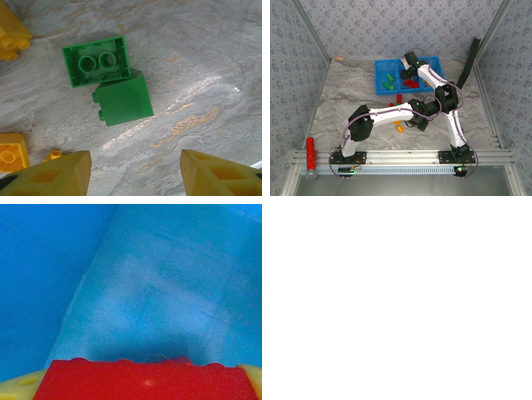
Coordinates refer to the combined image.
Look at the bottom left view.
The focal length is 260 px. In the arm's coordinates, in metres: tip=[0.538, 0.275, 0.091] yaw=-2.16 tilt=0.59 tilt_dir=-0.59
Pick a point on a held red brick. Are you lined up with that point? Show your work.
Held red brick: pixel (147, 393)
Where the gripper would land: (144, 381)
Error right in the picture ~ 0.001 m
Error up in the picture ~ 0.003 m
Picture right, in the arm's axes = (cos(yaw), sin(yaw)) = (cos(-2.16), sin(-2.16)) = (-0.556, -0.831)
Picture up, in the arm's axes = (-sin(yaw), cos(yaw)) = (0.831, -0.556)
Move = error right * picture right + error up * picture up = 0.001 * (-0.556, -0.831) + 0.003 * (0.831, -0.556) = (0.002, -0.002) m
Goal = tip + move = (0.538, 0.275) + (0.002, -0.002) = (0.540, 0.273) m
Distance to move = sqrt(0.002**2 + (-0.002)**2) = 0.003 m
Lined up (within 0.02 m)? 0.003 < 0.02, so yes
